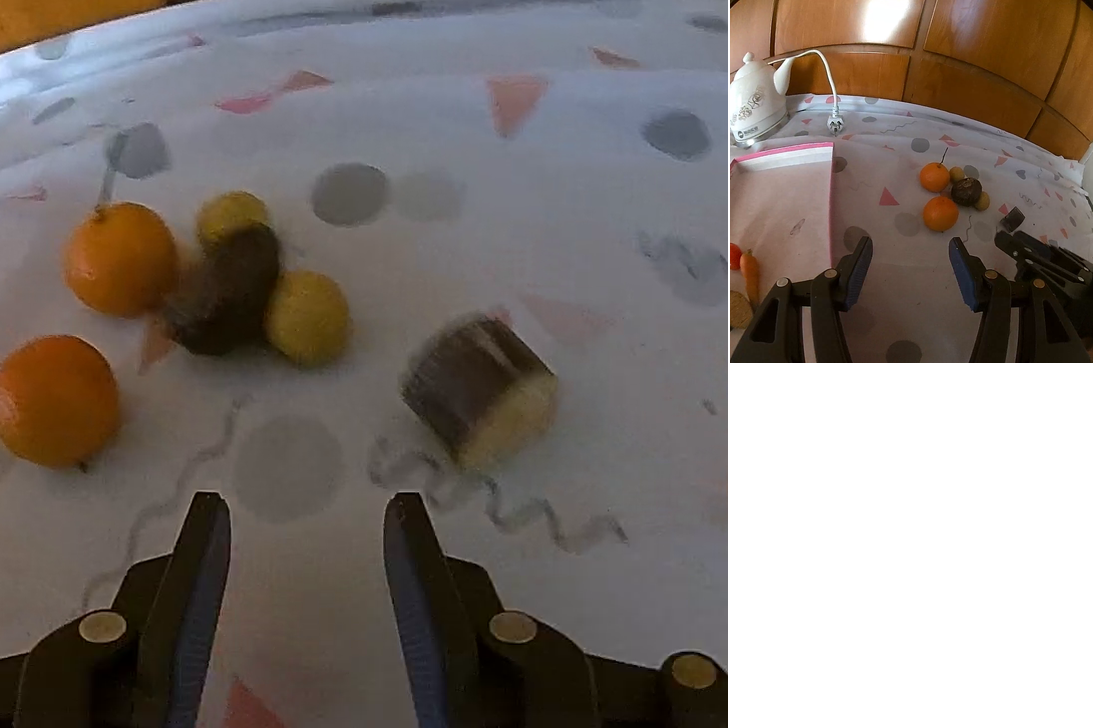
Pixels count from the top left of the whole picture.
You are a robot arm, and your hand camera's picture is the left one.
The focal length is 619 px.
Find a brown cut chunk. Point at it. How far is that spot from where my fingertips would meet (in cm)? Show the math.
Where the fingertips would meet: at (309, 514), depth ≈ 12.9 cm
Brown cut chunk: at (477, 390), depth ≈ 13.8 cm
Ahead = object depth - fingertip depth = 13.8 - 12.9 = 0.9 cm
Right of the fingertips ≈ 3.9 cm
Down from the fingertips ≈ -2.6 cm
Total distance = √(ahead² + right² + down²) = √(0.9² + 3.9² + (-2.6)²) = 4.8 cm
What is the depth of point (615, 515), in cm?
13.5
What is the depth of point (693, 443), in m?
0.140
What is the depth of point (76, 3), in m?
0.364
